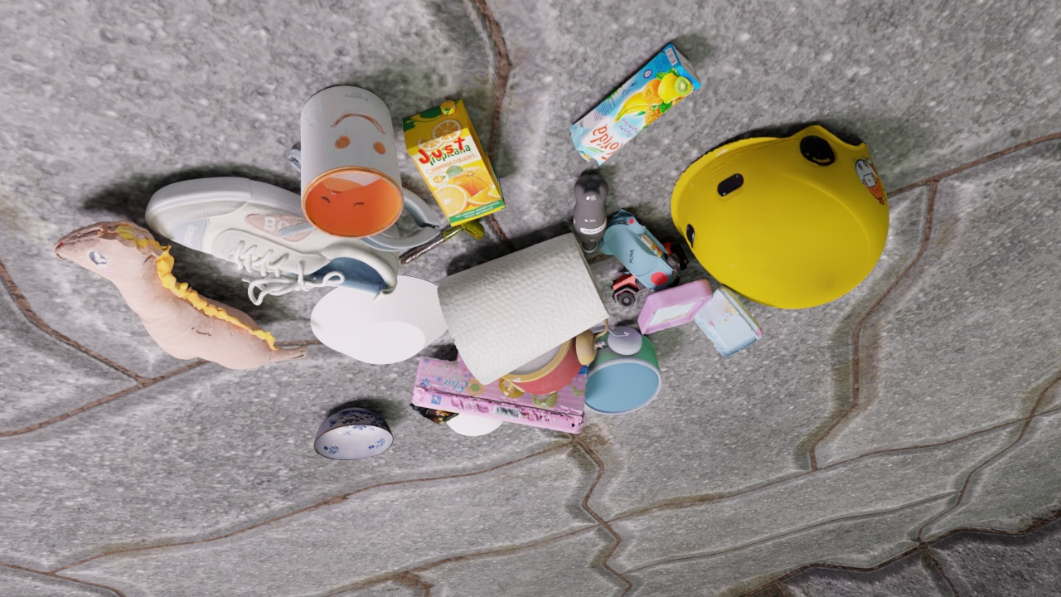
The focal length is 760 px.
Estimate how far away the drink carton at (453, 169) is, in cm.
72.1
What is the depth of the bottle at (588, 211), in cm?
82.6
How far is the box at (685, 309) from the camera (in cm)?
94.4
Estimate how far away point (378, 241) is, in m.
0.72
